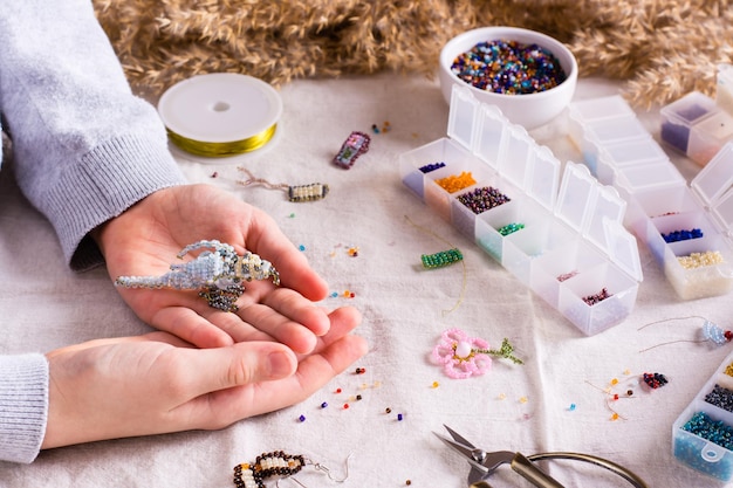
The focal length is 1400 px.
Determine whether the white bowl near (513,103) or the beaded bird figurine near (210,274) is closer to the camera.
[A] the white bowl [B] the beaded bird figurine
[B]
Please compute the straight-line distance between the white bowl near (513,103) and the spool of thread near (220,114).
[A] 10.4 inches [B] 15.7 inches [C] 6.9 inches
[C]
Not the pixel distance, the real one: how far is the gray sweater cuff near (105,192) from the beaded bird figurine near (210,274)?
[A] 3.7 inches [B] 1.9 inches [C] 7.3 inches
[A]
